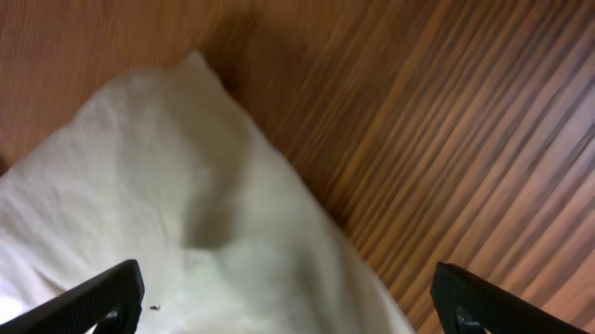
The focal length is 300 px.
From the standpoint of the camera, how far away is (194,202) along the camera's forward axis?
134 millimetres

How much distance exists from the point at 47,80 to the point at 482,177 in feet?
0.89

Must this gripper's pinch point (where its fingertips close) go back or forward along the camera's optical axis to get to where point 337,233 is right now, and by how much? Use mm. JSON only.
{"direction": "forward", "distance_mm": 61}

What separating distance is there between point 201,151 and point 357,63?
3.32 inches

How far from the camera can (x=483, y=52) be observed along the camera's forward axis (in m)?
0.13

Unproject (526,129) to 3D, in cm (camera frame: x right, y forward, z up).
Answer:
(10.0, 12.8, 1.6)

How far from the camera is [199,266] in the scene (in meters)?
0.13

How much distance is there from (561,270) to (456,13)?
0.12 m

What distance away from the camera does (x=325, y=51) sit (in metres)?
0.15

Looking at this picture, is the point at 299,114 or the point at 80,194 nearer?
the point at 80,194

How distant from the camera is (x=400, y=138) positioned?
0.14 meters

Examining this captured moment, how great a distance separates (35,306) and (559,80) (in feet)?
0.82

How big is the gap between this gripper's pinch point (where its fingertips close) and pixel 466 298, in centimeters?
4.8

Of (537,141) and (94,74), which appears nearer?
(537,141)

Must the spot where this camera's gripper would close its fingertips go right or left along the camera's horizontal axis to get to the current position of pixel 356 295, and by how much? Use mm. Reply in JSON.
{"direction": "right", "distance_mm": 31}

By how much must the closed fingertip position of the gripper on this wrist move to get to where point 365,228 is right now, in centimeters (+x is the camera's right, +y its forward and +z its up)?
(3.7, 6.0, 0.2)

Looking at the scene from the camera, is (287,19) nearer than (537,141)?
No

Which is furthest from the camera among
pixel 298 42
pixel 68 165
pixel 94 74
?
pixel 94 74

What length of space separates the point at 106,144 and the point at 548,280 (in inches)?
8.02

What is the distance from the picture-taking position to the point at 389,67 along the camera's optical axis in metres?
0.14

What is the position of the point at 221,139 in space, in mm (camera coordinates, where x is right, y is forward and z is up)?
(-35, 145, 13)

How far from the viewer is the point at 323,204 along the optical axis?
15.9 centimetres

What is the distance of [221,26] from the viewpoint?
162mm

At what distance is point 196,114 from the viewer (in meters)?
0.14

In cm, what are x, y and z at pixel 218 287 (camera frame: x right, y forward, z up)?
(-3.4, 13.3, -5.4)

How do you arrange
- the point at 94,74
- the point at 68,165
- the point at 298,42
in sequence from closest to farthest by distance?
the point at 68,165, the point at 298,42, the point at 94,74

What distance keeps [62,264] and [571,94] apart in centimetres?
22.3
